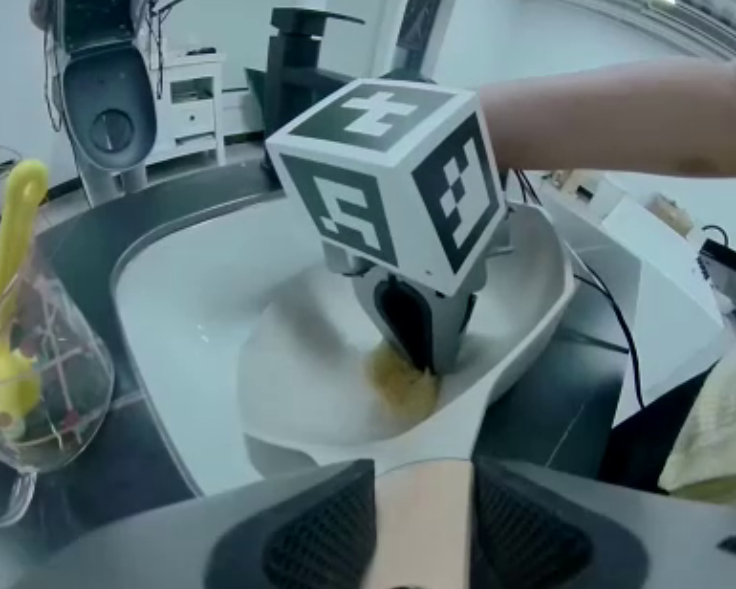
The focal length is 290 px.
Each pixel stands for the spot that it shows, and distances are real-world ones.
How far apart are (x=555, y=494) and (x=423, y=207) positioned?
95 millimetres

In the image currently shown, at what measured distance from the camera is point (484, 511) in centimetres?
7.6

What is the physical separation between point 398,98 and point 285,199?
0.241 meters

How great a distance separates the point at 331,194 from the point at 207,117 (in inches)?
94.18

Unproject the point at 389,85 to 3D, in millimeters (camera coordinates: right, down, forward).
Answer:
(7, -96, 118)

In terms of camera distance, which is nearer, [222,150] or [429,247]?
[429,247]

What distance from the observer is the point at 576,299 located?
0.847 ft

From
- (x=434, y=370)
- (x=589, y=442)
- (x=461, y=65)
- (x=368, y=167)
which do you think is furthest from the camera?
(x=461, y=65)

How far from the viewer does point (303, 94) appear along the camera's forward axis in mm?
284

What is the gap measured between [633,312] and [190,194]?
532 mm

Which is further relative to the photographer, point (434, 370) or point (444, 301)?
point (434, 370)

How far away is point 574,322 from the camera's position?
0.231m

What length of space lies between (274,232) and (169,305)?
12.9 centimetres

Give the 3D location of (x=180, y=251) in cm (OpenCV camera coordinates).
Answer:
(-17.6, -4.2, 25.6)

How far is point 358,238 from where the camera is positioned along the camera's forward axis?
13.1cm

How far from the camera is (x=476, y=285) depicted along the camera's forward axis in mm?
154

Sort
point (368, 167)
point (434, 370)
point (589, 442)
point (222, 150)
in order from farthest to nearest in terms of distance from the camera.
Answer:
point (222, 150)
point (434, 370)
point (589, 442)
point (368, 167)

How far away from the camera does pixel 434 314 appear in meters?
0.184

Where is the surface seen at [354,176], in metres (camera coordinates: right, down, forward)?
(-0.005, -0.041, 0.099)

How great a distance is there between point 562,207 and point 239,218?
1.728 ft

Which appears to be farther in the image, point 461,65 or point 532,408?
point 461,65

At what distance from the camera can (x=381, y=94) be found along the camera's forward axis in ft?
0.371

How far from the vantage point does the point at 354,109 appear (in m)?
0.109
